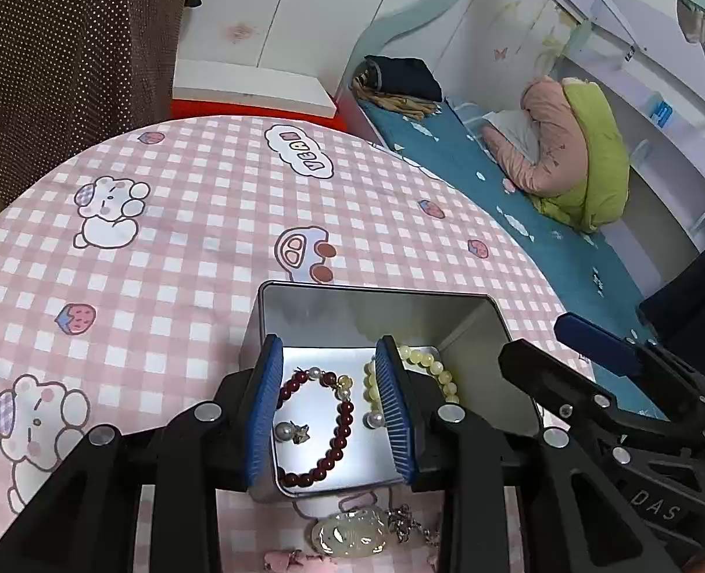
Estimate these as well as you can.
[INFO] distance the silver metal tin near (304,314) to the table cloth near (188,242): 11 cm
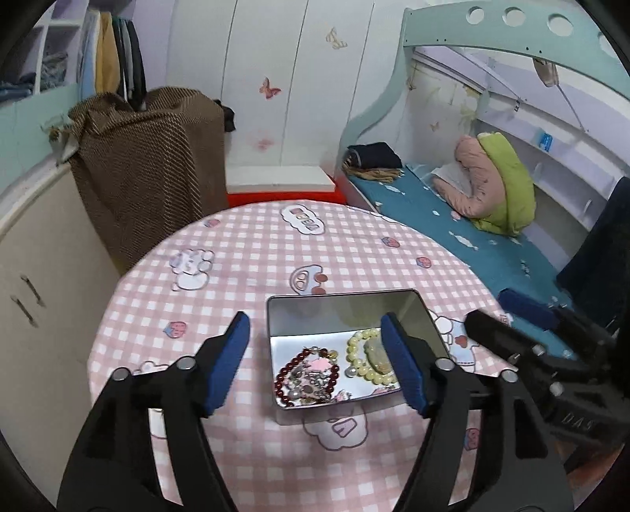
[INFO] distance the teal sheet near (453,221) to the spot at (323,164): 90 cm
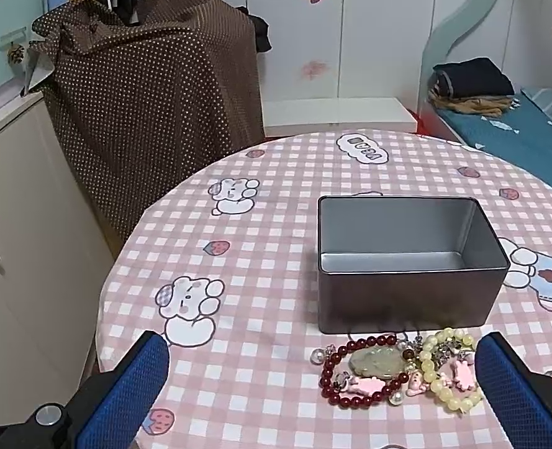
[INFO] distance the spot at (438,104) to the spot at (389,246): 130 cm
